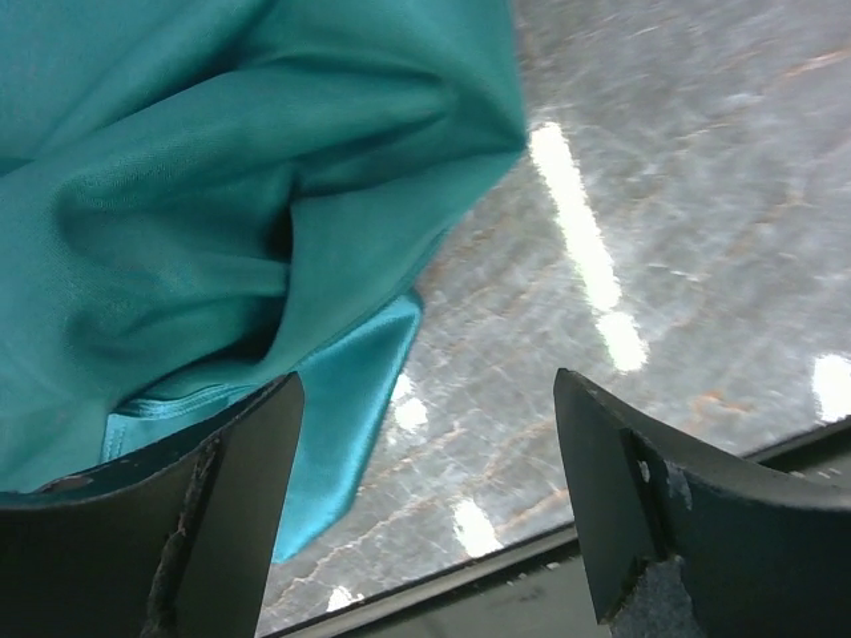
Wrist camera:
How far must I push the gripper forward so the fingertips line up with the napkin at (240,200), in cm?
6.1 cm.

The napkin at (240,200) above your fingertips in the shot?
Yes.

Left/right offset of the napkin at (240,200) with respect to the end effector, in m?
0.063 m left.

